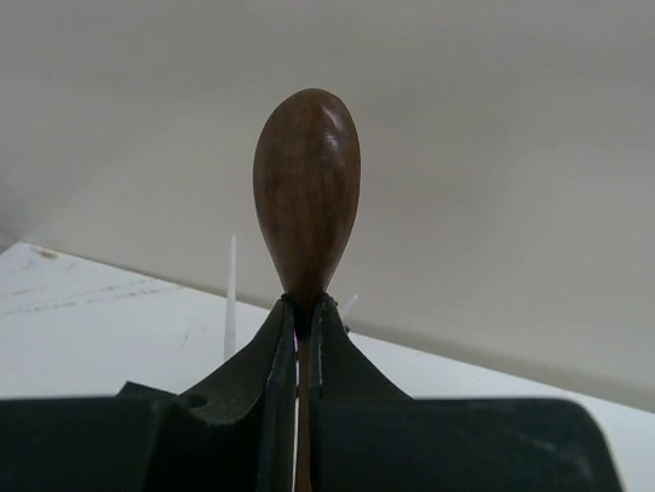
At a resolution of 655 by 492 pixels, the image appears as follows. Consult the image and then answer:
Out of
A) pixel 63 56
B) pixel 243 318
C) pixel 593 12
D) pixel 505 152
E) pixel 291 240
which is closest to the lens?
pixel 291 240

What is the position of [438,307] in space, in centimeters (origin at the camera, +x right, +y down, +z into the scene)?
(10.1, 5.5, 43.3)

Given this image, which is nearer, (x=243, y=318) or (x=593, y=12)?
(x=593, y=12)

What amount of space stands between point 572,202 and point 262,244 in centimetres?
26.7

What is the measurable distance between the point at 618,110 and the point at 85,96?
0.414m

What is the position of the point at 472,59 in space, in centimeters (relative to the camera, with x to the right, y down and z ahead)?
(9.0, -11.5, 29.4)

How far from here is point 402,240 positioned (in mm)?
400

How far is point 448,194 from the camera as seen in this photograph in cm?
35.9

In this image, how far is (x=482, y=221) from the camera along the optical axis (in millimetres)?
363

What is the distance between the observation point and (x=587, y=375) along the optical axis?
0.422m

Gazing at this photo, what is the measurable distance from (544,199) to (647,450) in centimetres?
22.5

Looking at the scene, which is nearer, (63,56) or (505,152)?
(505,152)

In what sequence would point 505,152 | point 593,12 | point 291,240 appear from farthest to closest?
point 505,152
point 593,12
point 291,240

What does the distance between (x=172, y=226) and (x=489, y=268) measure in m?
0.308

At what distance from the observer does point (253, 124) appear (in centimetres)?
37.8

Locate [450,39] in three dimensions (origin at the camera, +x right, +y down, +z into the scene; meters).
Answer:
(0.075, -0.126, 0.291)

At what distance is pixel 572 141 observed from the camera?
0.305m

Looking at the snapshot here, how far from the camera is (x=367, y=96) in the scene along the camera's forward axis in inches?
13.07

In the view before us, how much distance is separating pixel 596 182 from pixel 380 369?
0.239m

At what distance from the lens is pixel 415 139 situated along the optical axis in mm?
340

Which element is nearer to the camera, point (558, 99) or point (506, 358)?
point (558, 99)

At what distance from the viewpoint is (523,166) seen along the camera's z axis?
326 millimetres

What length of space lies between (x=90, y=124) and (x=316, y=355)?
42.7 centimetres
